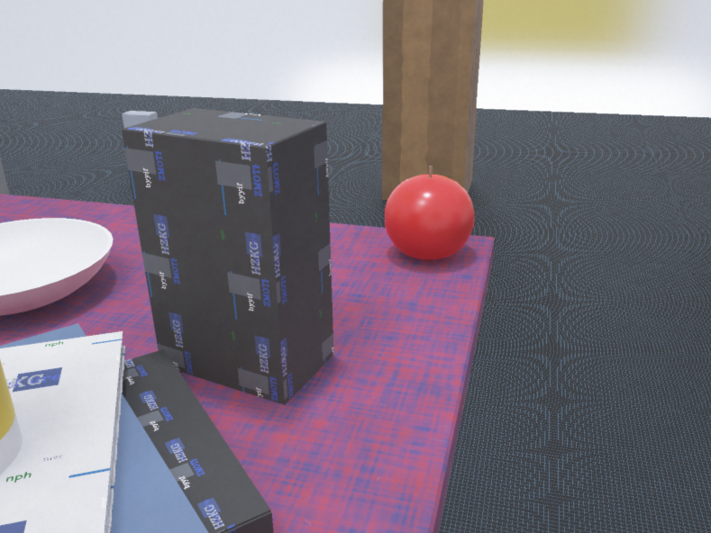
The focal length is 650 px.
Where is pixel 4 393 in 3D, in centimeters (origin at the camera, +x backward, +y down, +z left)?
(-28.9, 5.6, 15.5)

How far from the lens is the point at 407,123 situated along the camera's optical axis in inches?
107.41

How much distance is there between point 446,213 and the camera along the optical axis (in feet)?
1.797

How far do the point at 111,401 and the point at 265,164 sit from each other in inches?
5.69

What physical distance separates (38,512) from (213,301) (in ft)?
0.512

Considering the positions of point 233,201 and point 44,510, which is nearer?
point 44,510

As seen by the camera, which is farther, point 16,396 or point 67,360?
point 67,360

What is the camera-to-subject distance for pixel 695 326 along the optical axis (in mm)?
1885

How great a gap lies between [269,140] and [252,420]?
165 millimetres

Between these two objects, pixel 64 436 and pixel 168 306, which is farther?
pixel 168 306

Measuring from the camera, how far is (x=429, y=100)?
8.742 ft

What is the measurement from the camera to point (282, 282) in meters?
0.371

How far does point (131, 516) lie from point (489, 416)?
4.384ft

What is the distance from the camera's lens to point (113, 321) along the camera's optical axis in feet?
1.632

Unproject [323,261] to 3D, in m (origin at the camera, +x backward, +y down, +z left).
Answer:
(-0.412, -0.003, 0.020)

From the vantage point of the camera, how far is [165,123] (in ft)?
1.254

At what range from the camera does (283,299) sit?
0.375 meters

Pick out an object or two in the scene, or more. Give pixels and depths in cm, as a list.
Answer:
- box [236, 245]: 36.7 cm
